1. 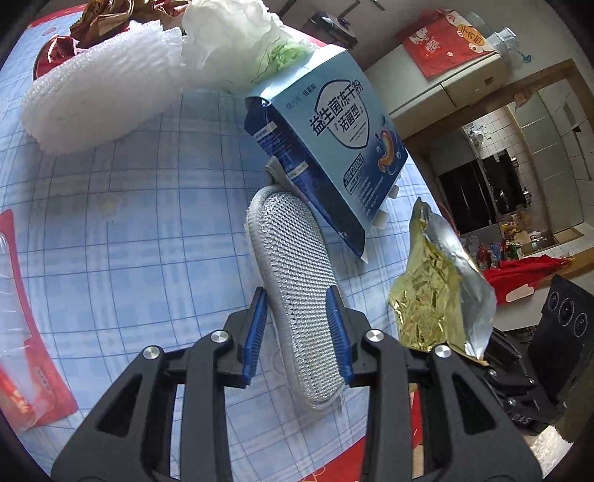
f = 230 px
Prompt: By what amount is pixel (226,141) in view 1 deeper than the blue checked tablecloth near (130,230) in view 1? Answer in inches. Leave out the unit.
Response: 2.1

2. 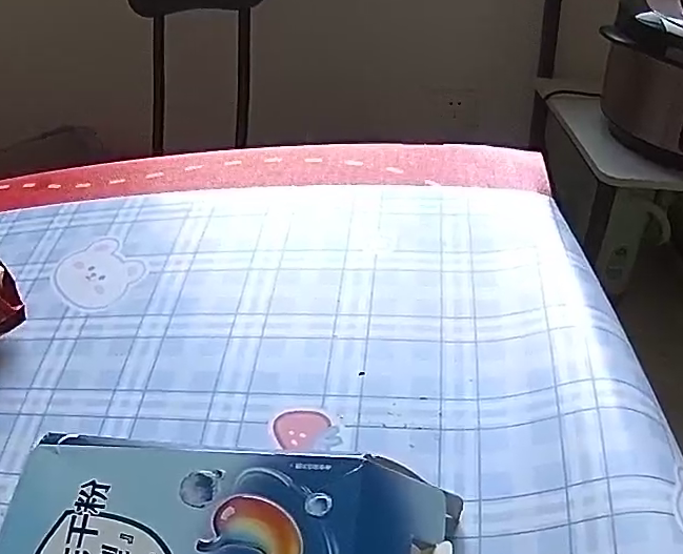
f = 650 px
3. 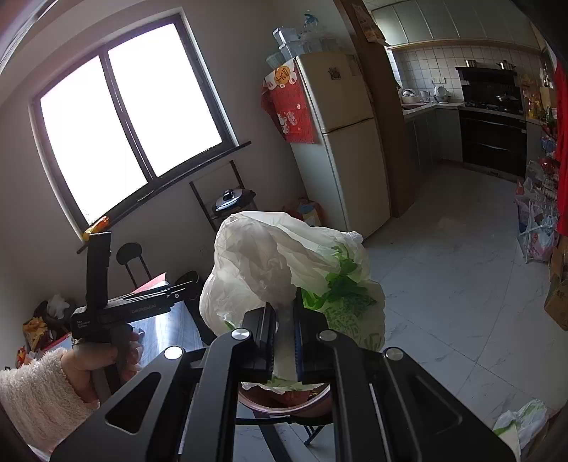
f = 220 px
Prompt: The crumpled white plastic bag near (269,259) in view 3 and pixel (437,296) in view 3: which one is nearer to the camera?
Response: crumpled white plastic bag near (269,259) in view 3

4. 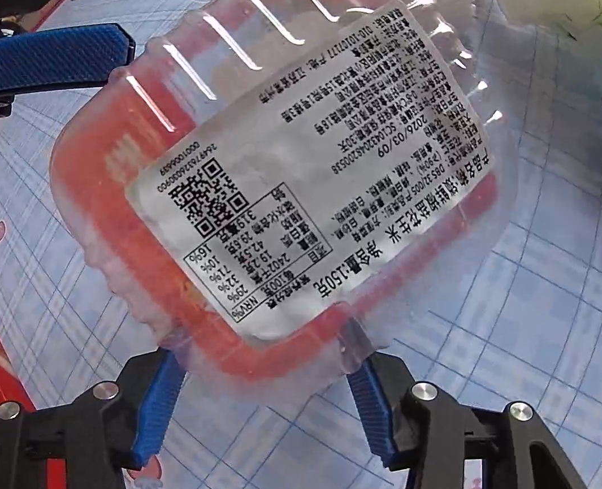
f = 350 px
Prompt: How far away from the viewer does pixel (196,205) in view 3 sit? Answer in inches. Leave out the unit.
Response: 59.4

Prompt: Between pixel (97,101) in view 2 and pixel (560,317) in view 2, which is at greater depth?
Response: pixel (97,101) in view 2

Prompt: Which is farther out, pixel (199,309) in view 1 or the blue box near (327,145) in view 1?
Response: blue box near (327,145) in view 1

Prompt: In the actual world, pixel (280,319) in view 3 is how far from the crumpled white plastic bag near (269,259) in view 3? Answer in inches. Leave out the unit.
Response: 1.1

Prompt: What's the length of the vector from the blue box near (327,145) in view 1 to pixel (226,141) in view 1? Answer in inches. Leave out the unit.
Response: 3.1

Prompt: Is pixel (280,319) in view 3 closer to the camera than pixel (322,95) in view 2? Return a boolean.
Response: True

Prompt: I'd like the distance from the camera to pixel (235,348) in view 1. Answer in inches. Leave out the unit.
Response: 3.0

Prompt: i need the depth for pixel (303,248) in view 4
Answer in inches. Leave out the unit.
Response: 2.9

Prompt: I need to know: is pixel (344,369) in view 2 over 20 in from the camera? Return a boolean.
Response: False

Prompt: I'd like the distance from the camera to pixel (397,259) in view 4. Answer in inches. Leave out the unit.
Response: 3.1

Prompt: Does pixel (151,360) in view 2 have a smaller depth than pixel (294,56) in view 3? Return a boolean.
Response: True

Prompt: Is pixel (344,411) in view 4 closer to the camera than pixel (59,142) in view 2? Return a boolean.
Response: True

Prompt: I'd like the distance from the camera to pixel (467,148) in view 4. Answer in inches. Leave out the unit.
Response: 3.0

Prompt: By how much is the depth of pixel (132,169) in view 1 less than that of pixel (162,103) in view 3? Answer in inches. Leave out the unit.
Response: 44.5

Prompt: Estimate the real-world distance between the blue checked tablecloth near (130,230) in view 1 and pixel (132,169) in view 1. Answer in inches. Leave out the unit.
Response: 1.6

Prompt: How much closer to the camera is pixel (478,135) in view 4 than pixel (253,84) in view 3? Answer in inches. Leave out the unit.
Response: 51.2

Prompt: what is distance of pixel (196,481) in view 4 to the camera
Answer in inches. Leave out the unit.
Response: 5.1

